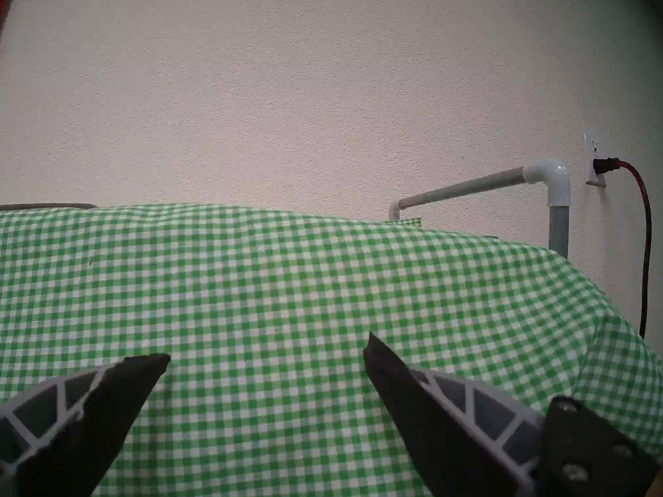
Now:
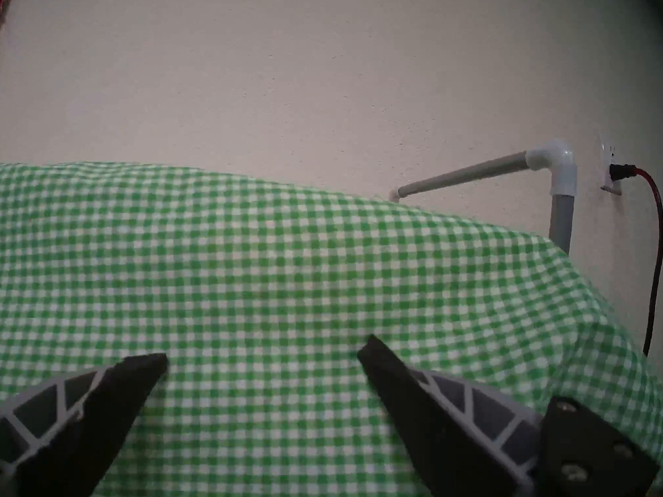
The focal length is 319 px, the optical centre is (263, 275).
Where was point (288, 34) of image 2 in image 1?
[281, 60]
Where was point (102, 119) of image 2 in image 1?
[106, 150]
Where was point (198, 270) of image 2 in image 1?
[259, 302]
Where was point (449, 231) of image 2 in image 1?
[472, 253]
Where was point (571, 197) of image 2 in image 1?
[567, 207]
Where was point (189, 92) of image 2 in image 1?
[190, 120]
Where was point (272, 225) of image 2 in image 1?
[322, 258]
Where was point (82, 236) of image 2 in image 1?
[146, 277]
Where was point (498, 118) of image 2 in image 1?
[485, 126]
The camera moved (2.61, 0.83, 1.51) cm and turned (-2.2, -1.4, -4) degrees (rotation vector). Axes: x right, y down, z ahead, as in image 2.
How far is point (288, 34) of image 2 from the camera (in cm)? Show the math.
Match in image 1: (281, 60)
Lens distortion: too large to triangulate
Estimated depth ≈ 42.8 cm
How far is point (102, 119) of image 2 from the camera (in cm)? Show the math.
Match in image 1: (106, 150)
Lens distortion: too large to triangulate
Estimated depth ≈ 45.0 cm
